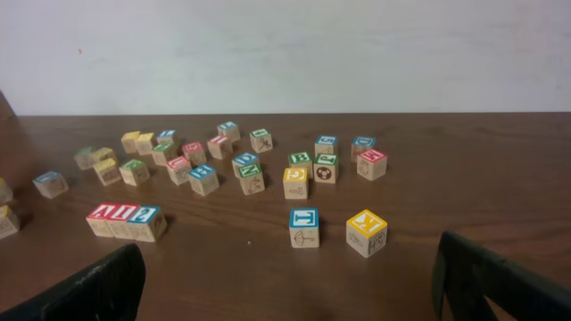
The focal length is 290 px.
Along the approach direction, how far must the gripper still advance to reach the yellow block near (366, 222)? around 6.7 inches
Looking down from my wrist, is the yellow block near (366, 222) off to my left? no
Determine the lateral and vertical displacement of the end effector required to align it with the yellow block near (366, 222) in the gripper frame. right: 3.3 inches and down: 4.3 inches
